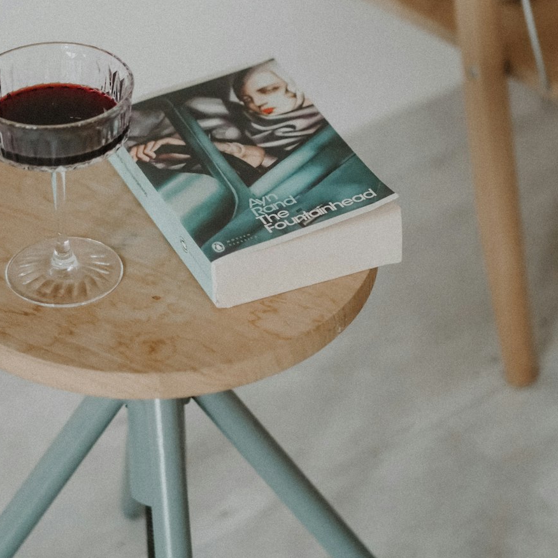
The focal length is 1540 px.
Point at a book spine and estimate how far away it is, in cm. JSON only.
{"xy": [165, 219], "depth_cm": 100.1}
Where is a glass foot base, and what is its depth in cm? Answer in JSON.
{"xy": [65, 274], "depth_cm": 99.4}
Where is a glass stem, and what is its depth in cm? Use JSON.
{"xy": [61, 239], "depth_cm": 100.0}
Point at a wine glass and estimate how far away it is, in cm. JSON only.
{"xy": [56, 141], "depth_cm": 93.5}
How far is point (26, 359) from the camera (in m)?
0.932
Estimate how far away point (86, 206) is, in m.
1.062
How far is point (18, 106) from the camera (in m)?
0.972
